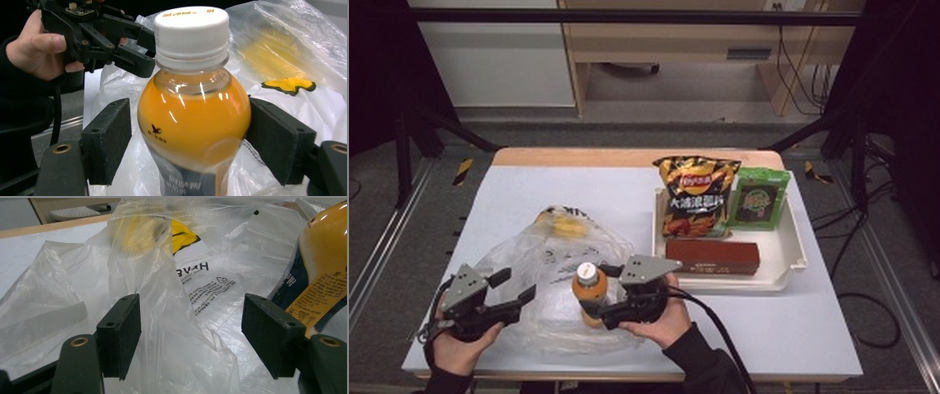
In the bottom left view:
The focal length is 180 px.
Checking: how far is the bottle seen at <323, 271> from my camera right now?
Looks like 0.129 metres.
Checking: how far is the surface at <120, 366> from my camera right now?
Looks like 0.068 metres.
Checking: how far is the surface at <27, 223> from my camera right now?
Looks like 1.107 metres.
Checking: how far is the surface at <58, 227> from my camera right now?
Looks like 0.404 metres.
